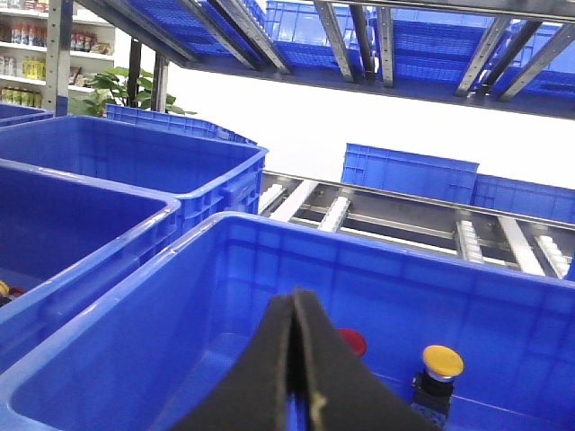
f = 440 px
- Distance from the spot at (x=166, y=361) to the spot at (x=490, y=313) in millimetres?
- It comes to 307 mm.
- Camera distance of the spot at (x=327, y=72) in millimetres?
- About 1414 mm.
- Kindly provide the distance between the spot at (x=545, y=327) and the spot at (x=101, y=319). Use millimetres.
- Looks like 385 mm.
- What's the depth of the spot at (x=545, y=327) in this frame in millimetres?
- Looks like 415 mm.
- I'd like the distance from the camera to the spot at (x=490, y=313). Use millimetres.
- Roughly 426 mm.
- Is the spot at (x=166, y=361) or the spot at (x=34, y=268) the nearer one?
- Should be the spot at (x=166, y=361).
